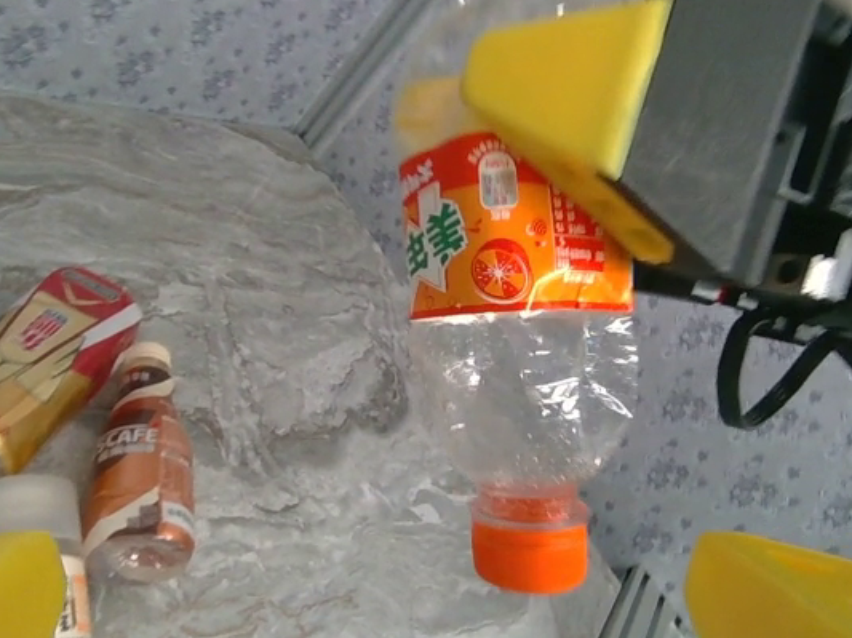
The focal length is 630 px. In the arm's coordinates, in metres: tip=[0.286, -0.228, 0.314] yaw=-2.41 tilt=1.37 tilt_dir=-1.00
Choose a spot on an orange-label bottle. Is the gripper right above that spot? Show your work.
Orange-label bottle: pixel (517, 323)
Spot straight below the gripper: below the picture
Offset right in the picture ≈ 0.032 m
Offset up in the picture ≈ 0.067 m
Picture right, in the arm's axes = (cos(yaw), sin(yaw)) = (cos(-2.41), sin(-2.41)) = (-0.744, -0.668)
Picture up, in the arm's axes = (-sin(yaw), cos(yaw)) = (0.668, -0.744)
Move = offset right * picture right + offset up * picture up = 0.032 * (-0.744, -0.668) + 0.067 * (0.668, -0.744) = (0.021, -0.071) m
Target = tip + move = (0.286, -0.228) + (0.021, -0.071) = (0.307, -0.299) m
Length of the move = sqrt(0.021^2 + (-0.071)^2) = 0.074 m
Lined up (within 0.02 m)? 0.074 >= 0.02, so no
